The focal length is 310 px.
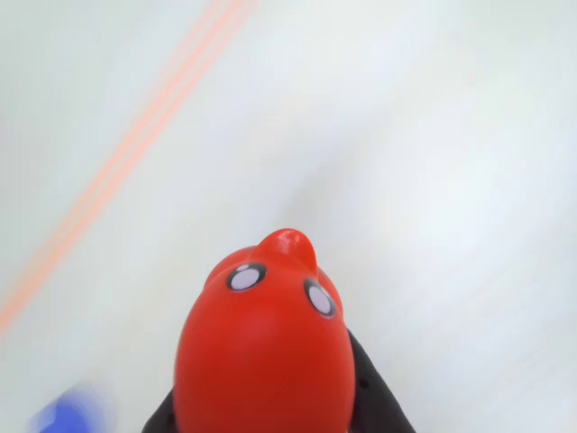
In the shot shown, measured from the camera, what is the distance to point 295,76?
0.651 feet

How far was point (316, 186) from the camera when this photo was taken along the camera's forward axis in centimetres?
19.8

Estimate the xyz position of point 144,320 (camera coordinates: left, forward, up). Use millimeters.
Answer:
(78, 207, -55)

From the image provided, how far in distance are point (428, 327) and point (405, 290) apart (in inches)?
0.93

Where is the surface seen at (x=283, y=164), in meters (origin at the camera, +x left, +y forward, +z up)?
(-0.013, 0.202, 0.047)

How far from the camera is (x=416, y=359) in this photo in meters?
0.176

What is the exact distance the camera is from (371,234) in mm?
192

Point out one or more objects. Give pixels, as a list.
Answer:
- red duck (266, 352)

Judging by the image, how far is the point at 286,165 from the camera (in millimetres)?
201

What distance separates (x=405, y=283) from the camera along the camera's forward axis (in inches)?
7.26

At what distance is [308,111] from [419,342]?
0.503 feet

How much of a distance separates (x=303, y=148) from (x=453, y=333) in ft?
0.454

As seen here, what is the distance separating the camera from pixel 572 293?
0.527 ft

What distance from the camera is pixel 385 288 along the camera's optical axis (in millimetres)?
186
